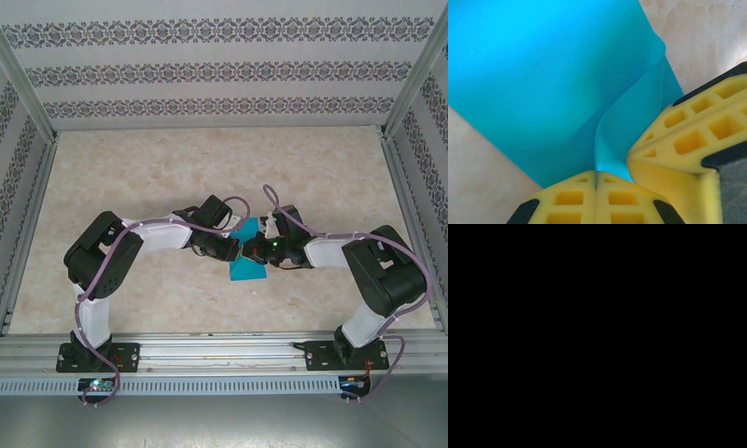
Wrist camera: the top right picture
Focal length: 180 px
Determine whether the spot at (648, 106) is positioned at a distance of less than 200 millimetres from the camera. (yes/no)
yes

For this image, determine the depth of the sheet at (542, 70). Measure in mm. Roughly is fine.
79

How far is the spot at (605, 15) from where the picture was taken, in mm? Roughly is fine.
89

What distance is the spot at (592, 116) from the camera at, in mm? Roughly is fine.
91

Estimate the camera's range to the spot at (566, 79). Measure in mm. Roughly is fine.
84

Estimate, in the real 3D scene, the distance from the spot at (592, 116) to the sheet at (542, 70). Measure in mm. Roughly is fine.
32

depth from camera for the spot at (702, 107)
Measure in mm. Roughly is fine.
81

